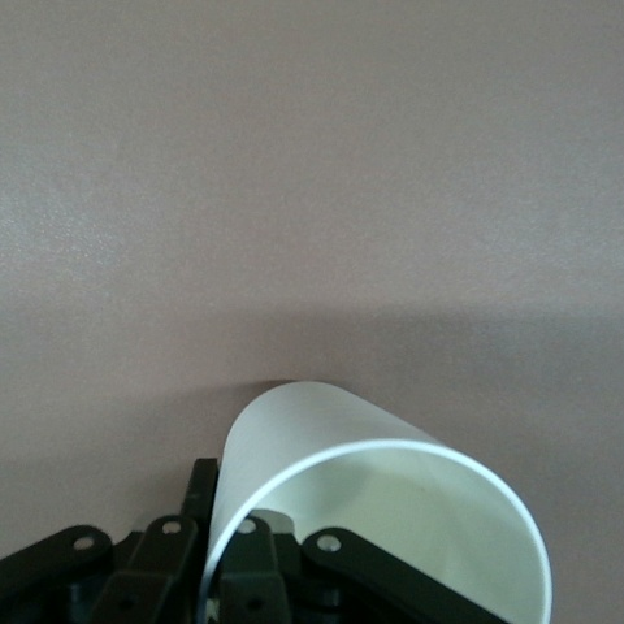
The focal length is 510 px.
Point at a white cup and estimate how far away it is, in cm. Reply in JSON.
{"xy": [316, 455], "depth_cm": 11.1}
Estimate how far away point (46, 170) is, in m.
0.180
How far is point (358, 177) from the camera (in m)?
0.183
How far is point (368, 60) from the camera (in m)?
0.180
